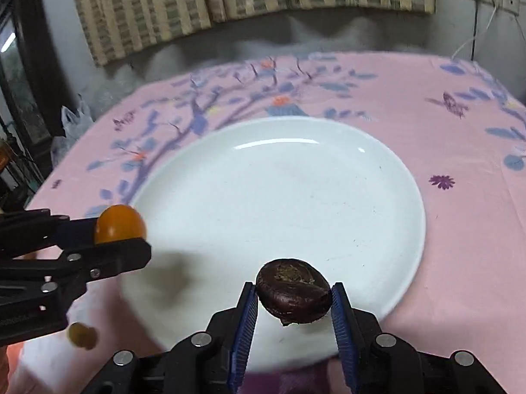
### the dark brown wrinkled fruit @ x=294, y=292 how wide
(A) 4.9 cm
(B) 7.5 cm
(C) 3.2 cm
C

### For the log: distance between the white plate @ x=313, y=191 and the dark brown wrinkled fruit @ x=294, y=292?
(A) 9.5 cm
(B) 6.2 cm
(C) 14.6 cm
C

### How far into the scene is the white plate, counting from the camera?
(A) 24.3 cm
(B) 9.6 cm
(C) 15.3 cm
A

